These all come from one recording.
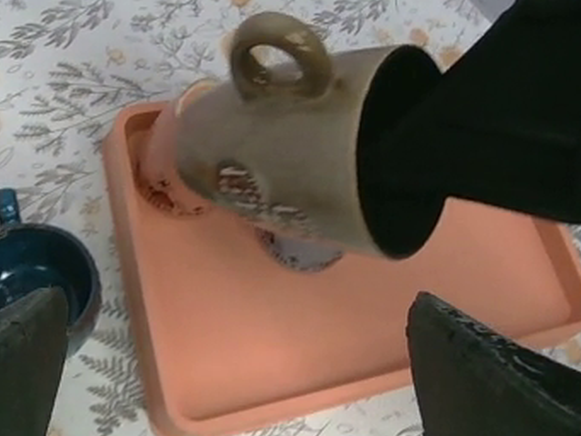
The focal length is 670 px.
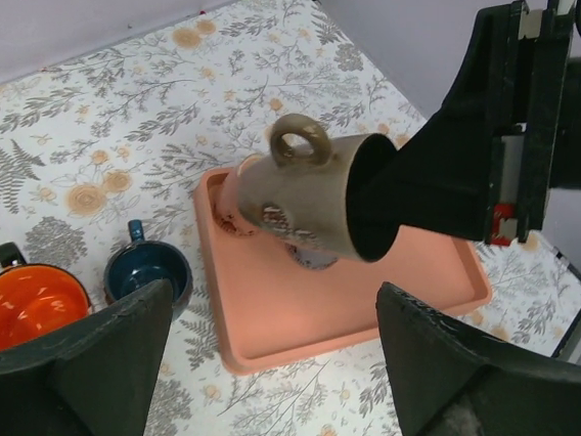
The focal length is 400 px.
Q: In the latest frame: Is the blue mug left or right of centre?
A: Left
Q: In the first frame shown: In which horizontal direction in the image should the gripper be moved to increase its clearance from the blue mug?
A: Right
